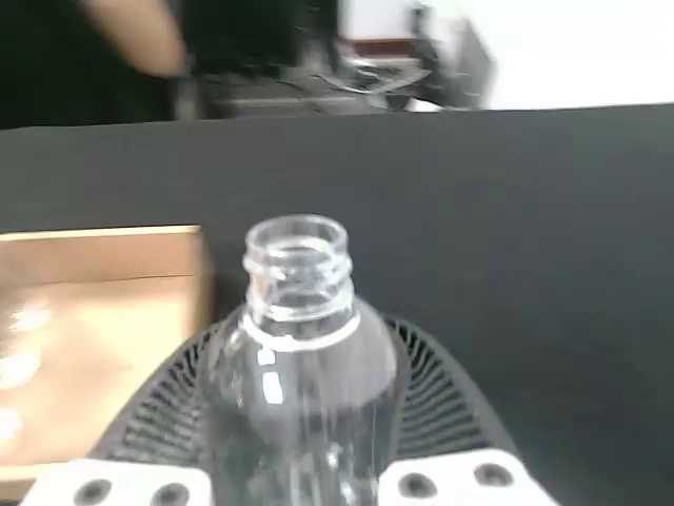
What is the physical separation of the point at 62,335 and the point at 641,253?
0.404 meters

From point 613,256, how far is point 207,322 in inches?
11.29

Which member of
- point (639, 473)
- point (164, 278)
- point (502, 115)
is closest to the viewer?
point (639, 473)

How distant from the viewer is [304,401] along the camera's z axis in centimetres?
11.8

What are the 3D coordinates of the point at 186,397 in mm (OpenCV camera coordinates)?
(-36, 38, 120)

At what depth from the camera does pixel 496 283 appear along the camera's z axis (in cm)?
33.4

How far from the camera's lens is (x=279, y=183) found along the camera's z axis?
15.28 inches

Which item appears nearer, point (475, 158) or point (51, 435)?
point (51, 435)

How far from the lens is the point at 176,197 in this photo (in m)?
0.382

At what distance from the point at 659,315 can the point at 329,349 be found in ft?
0.964

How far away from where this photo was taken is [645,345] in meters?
0.306

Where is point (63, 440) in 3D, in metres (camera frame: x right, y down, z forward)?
(-0.156, 0.113, 0.281)

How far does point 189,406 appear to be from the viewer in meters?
0.119

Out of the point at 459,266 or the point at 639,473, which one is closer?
the point at 639,473

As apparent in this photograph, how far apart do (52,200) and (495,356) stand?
35.3 cm

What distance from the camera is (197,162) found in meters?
0.403

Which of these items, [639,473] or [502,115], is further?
[502,115]

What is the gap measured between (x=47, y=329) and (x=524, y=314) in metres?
0.318

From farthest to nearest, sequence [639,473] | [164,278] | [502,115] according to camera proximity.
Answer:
[502,115] > [164,278] > [639,473]

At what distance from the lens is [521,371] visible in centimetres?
30.0

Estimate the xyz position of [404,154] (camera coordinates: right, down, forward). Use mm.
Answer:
(62, -77, 402)

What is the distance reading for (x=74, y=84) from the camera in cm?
69.4

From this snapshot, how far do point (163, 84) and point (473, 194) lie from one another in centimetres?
67.1
